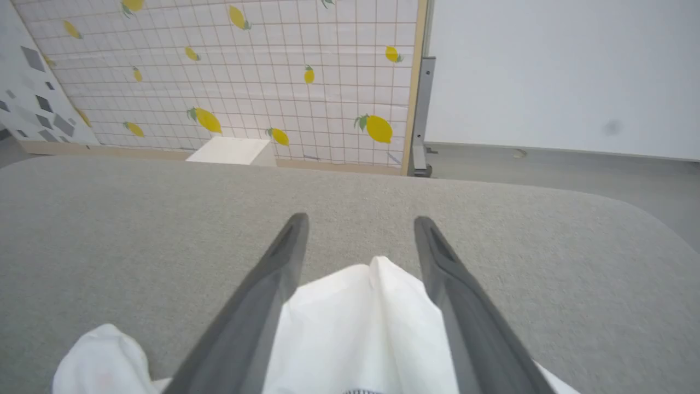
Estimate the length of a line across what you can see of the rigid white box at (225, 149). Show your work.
Physical size ≈ 24.9 cm
Edges: (199, 148), (272, 152)
Size in pixels = √((272 - 199)² + (152 - 148)²) = 73 px
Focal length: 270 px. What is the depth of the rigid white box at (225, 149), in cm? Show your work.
Distance = focal length · physical size / size in pixels = 270 · 24.9 / 73 = 92.1 cm
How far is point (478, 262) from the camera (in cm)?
24.9
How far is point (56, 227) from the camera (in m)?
0.300
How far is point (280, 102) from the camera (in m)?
0.840
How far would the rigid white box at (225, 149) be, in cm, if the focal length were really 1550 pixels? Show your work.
Distance = focal length · physical size / size in pixels = 1550 · 24.9 / 73 = 528.7 cm
